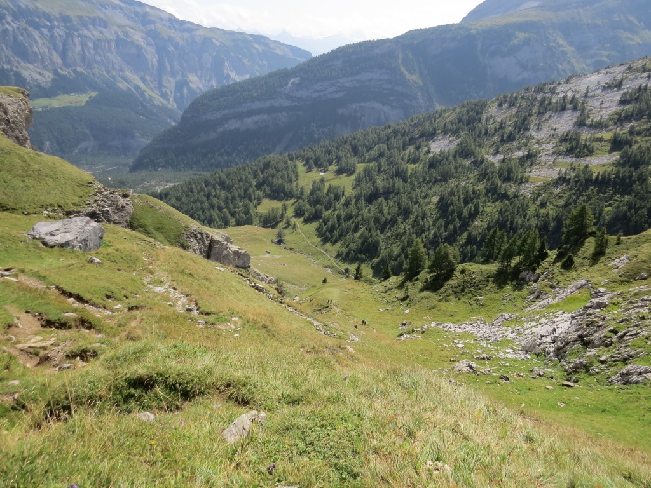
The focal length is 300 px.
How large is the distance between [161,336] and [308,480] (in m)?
12.5

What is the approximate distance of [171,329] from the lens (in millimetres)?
17297

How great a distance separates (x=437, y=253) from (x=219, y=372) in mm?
61637

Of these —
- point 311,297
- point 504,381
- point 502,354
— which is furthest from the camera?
point 311,297

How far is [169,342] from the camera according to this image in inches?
452

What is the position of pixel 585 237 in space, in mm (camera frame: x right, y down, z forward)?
(44226, -1134, 51812)

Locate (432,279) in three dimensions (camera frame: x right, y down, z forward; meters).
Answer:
(22.65, 7.46, 64.50)

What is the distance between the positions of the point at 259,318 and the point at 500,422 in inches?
721

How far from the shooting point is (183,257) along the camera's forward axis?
112ft

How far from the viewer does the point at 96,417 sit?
6.57 meters

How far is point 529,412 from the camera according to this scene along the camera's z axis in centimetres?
1788

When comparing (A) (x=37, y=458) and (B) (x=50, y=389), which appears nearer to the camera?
(A) (x=37, y=458)

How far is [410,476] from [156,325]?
16329 mm

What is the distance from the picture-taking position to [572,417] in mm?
19234

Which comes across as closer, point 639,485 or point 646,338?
point 639,485

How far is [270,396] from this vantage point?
8867mm

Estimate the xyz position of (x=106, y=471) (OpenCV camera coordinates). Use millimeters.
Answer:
(-3400, 3538, 4734)

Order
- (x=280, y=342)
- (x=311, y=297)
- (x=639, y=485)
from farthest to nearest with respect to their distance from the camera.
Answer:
(x=311, y=297)
(x=280, y=342)
(x=639, y=485)

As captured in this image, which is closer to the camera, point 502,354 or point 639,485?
point 639,485

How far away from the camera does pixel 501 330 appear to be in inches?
1594

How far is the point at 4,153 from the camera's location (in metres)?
37.9

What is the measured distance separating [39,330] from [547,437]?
64.2ft

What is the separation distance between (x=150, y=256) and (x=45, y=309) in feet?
52.0
